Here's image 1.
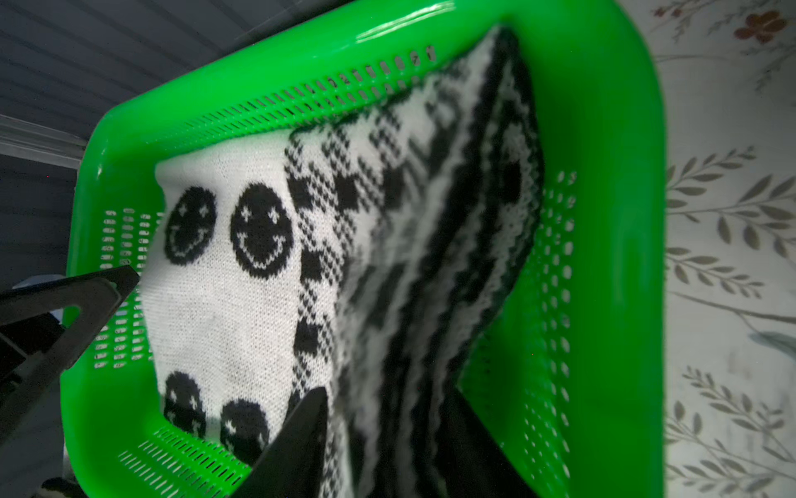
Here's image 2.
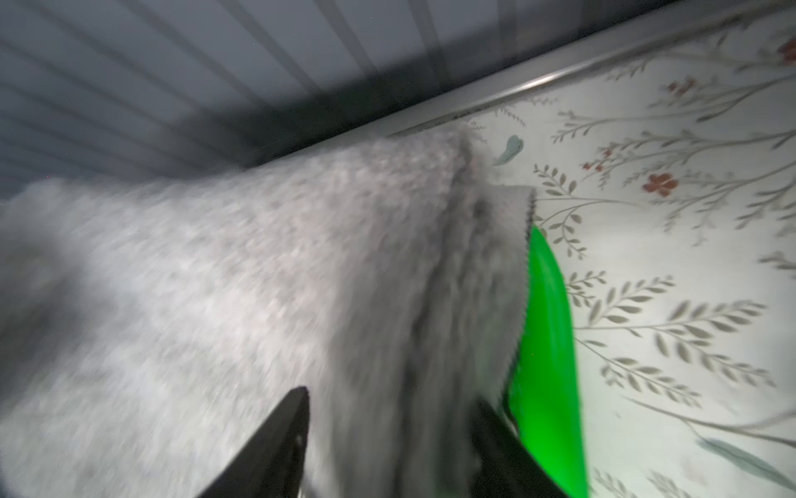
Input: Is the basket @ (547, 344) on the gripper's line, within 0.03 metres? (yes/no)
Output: No.
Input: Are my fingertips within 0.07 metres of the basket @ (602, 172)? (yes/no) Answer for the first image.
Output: No.
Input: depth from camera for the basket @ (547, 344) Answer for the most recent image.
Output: About 0.101 metres.
